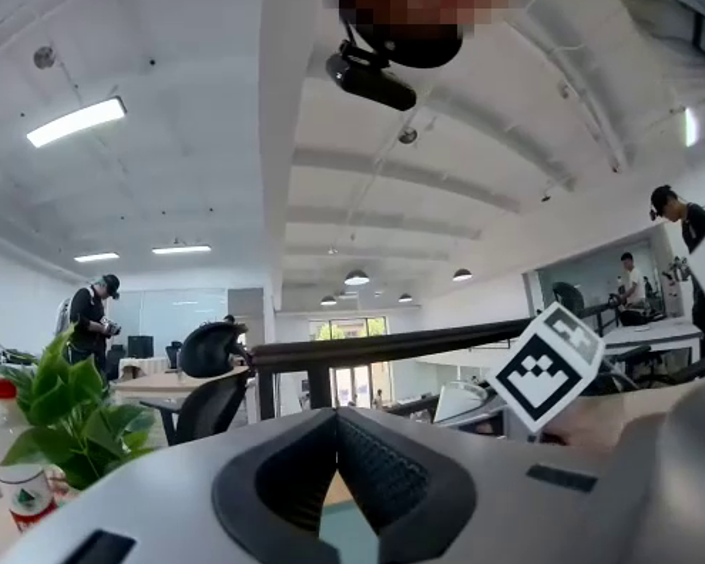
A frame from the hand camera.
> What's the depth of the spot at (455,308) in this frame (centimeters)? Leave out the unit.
718.3
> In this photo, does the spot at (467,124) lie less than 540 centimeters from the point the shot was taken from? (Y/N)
Y
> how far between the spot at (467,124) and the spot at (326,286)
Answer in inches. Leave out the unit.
259.9
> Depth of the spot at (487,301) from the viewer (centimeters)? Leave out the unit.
626.5
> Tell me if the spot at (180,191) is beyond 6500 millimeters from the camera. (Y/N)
N
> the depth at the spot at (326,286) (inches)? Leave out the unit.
318.1
